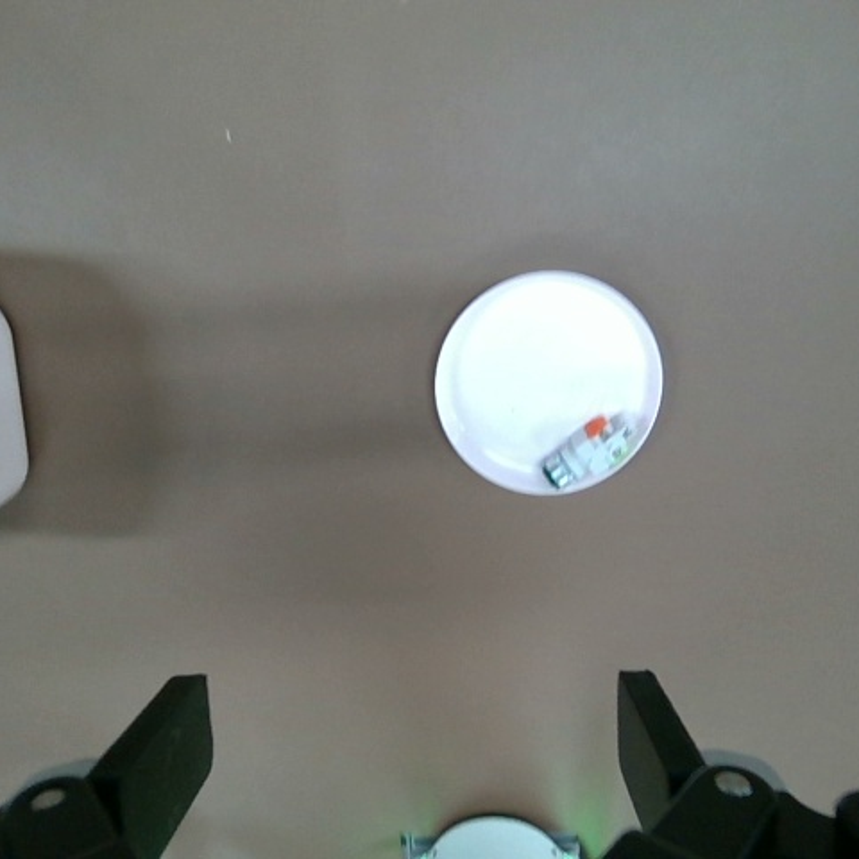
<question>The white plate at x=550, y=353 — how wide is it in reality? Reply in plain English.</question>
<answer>Side to side, the width of the white plate at x=550, y=353 is about 18.5 cm.</answer>
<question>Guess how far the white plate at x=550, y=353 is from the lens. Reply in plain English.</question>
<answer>The scene depth at the white plate at x=550, y=353 is 57.2 cm.</answer>
